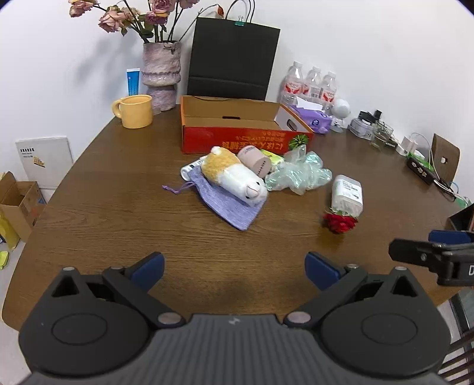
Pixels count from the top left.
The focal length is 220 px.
How wide is the plush alpaca, so I know how far to open the claw (inches)? Roughly 1.9 inches.
i need the depth for the red cardboard box near (274, 130)
Measure in inches. 19.7 inches, roughly.
Could you tell me how long the plush alpaca is in the real world (inches)? Around 4.7 inches, longest side.
how far is it the red cardboard box near (274, 130) to the plush alpaca near (221, 166)
Measure in inches. Estimated: 8.5 inches.
